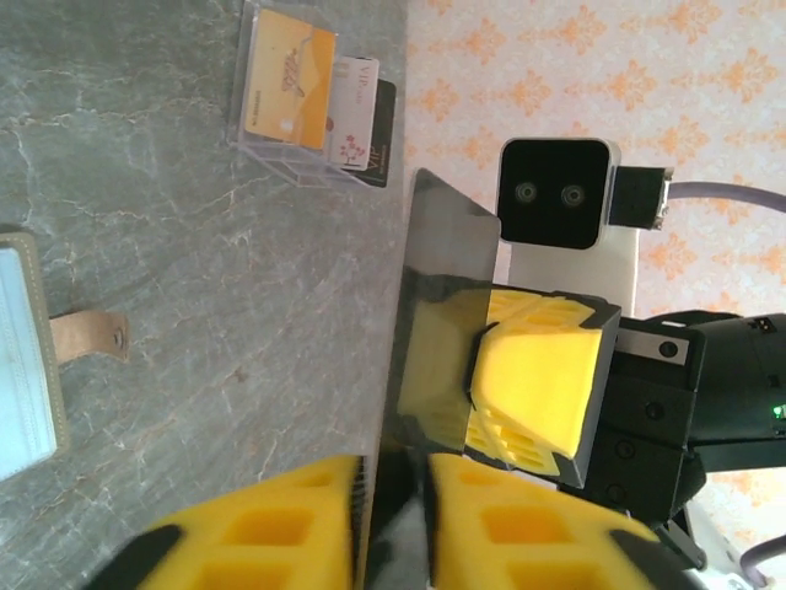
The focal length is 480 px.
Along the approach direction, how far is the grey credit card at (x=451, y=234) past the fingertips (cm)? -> 1.8
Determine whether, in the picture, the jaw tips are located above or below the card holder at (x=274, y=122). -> below
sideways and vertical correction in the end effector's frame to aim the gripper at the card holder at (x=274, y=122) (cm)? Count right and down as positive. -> [-8.2, -3.6]
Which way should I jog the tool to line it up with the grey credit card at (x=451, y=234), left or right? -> right
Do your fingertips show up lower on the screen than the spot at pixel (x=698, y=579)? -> no
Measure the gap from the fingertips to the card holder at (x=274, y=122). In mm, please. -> 291
